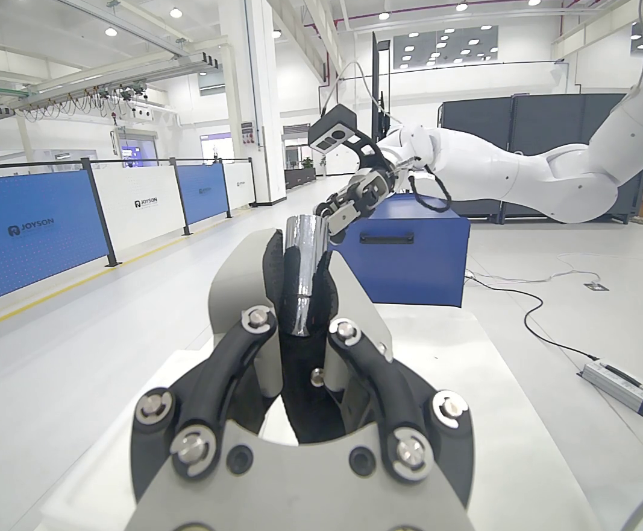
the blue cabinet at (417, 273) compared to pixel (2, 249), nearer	blue cabinet at (417, 273)
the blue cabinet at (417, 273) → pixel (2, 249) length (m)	3.11
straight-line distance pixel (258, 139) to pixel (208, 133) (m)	1.52
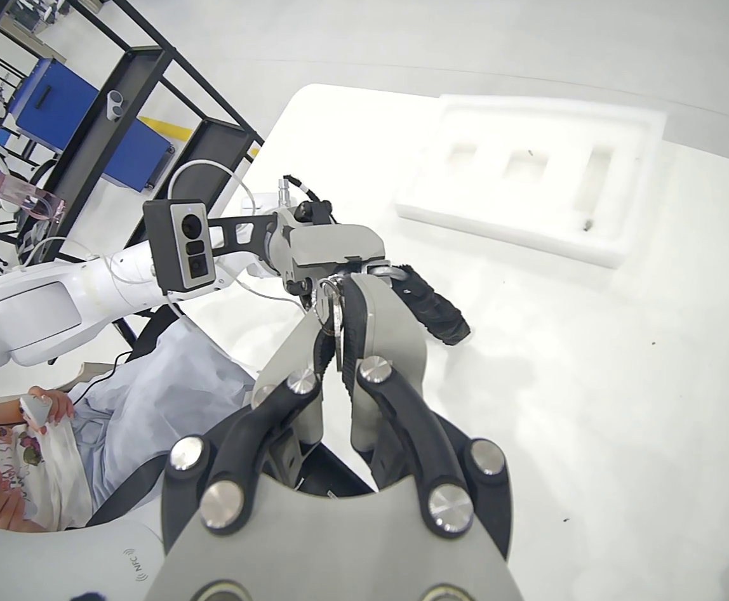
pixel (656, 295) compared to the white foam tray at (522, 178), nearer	pixel (656, 295)
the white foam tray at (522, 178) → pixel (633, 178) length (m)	0.13
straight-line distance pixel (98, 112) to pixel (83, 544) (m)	1.19
